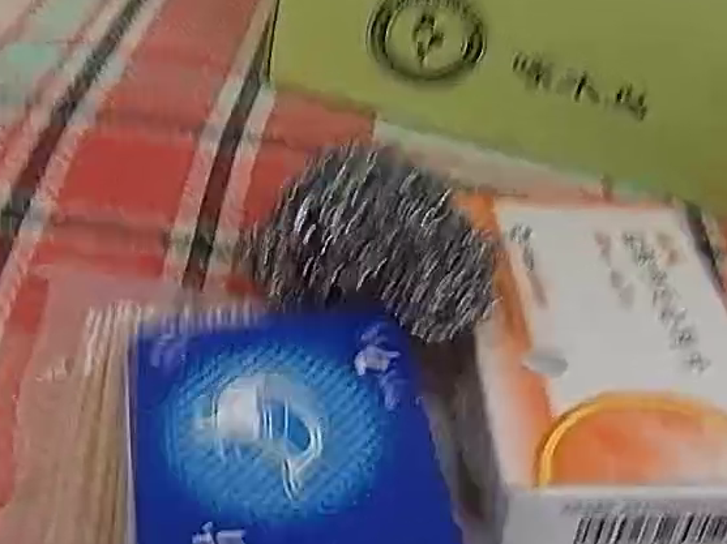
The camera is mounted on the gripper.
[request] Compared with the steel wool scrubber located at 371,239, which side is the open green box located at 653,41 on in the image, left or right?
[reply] right
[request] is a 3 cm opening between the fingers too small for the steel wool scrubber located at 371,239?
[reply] yes
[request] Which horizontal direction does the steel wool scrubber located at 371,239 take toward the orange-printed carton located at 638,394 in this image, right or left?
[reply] right
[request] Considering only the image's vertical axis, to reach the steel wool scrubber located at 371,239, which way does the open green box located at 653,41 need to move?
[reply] down
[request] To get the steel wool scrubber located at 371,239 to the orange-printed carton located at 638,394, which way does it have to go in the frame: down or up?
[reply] down
